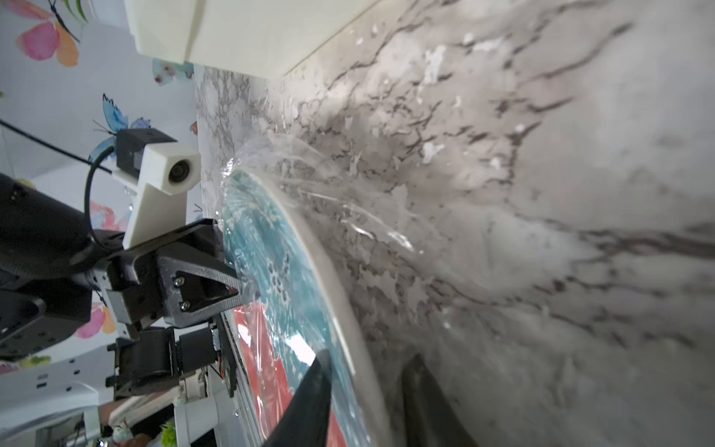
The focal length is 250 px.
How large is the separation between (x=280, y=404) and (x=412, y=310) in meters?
0.129

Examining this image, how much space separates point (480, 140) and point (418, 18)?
0.153 feet

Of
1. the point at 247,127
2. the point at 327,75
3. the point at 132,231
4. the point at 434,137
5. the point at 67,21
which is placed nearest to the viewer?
the point at 434,137

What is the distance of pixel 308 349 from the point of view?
0.389 feet

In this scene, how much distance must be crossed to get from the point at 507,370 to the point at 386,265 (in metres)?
0.052

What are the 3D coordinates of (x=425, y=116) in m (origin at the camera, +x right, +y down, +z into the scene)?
(0.023, -0.033, 0.085)

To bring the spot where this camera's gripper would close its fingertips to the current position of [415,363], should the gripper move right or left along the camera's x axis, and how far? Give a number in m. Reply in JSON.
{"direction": "right", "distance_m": 0.018}

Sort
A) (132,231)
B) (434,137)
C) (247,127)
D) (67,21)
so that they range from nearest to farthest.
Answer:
(434,137) < (132,231) < (247,127) < (67,21)

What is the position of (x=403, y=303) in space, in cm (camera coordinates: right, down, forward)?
(1.8, 3.0, 10.0)

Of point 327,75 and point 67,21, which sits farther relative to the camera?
point 67,21

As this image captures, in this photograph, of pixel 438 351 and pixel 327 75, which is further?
pixel 327 75

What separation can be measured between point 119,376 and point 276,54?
46.5 centimetres

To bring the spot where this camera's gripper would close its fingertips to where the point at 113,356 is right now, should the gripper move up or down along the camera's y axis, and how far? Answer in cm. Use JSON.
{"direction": "down", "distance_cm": 13.3}

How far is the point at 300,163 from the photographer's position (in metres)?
0.164

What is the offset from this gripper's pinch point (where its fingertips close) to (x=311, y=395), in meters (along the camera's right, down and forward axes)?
(-0.014, -0.004, -0.024)

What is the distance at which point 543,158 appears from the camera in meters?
0.060

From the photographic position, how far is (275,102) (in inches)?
7.40

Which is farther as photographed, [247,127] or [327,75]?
[247,127]

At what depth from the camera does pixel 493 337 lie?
7.3 centimetres

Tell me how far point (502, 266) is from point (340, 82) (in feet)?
0.340

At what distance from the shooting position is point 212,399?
2.250 ft

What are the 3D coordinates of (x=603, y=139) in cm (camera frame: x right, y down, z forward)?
(5.1, -1.6, 5.2)

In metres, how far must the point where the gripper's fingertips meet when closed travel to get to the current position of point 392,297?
0.027

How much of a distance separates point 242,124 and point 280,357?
22.2 cm

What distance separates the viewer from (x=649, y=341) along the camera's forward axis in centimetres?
4.9

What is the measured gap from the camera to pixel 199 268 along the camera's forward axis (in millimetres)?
179

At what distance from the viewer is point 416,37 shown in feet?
0.281
